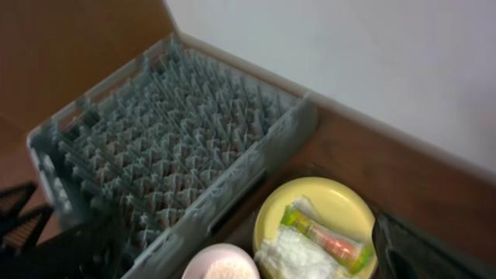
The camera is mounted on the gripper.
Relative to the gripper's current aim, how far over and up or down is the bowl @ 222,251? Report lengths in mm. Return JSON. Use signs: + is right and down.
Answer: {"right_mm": -37, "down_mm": 247}
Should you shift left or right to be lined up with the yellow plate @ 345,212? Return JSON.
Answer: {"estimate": "right"}
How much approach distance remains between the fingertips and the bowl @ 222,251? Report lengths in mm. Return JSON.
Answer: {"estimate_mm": 206}
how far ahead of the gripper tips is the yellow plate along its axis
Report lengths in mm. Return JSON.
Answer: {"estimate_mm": 252}
